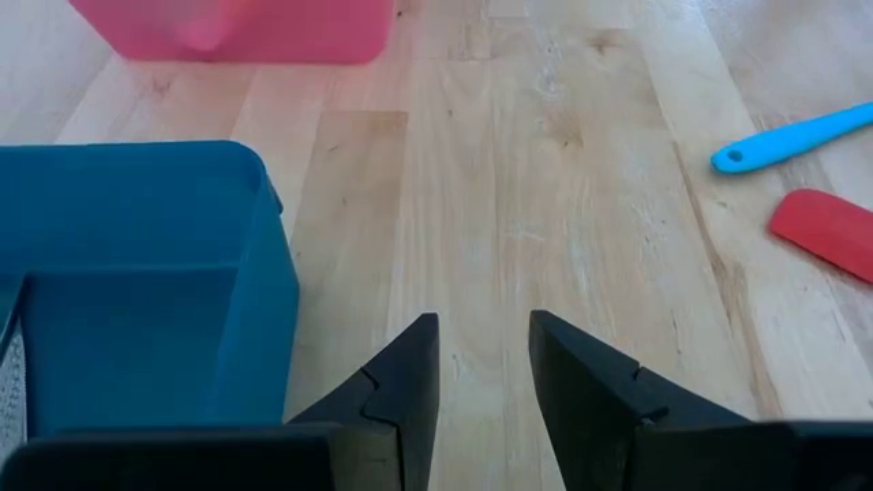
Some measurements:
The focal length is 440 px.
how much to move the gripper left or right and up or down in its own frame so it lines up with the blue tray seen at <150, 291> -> left 0.135 metres and down 0.026 metres
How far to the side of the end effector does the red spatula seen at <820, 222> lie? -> right 0.163 metres
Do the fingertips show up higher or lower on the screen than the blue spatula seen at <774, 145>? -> lower
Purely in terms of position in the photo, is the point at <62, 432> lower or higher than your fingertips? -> lower
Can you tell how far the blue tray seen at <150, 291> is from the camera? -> 0.189 metres
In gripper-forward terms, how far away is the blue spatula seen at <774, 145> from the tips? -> 0.127 metres
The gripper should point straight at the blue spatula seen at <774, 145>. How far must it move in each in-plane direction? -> right 0.156 metres and up 0.030 metres
